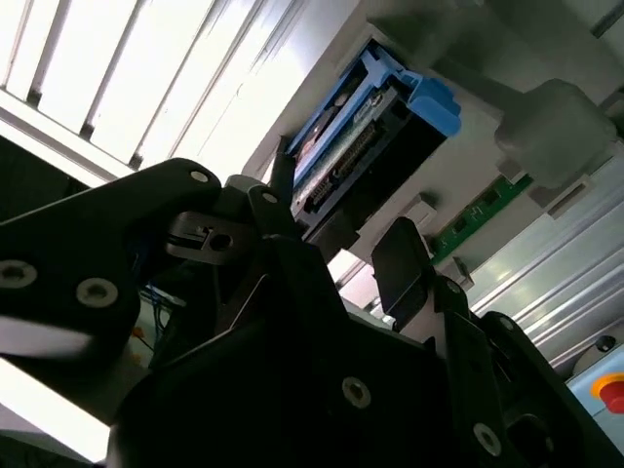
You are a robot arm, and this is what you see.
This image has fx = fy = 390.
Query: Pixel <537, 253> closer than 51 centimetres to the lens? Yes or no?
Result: yes
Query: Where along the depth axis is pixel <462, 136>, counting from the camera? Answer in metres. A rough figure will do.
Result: approximately 0.27 metres
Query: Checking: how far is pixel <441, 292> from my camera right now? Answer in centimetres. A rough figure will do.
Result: approximately 11 centimetres
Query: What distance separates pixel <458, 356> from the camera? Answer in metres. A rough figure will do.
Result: approximately 0.09 metres
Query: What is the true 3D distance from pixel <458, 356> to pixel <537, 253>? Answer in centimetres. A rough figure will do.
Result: approximately 29 centimetres
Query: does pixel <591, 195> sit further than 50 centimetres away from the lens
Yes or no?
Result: no
